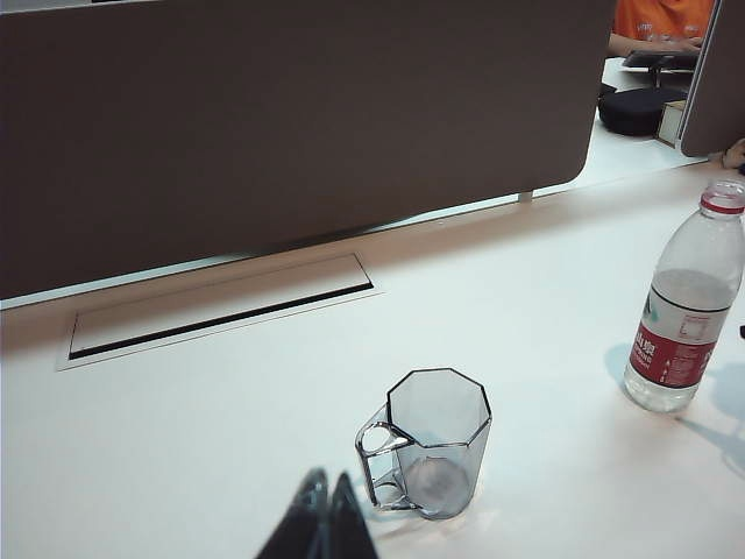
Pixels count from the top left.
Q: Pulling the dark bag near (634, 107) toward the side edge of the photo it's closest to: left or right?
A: right
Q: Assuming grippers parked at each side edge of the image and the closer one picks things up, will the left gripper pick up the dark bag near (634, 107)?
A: no
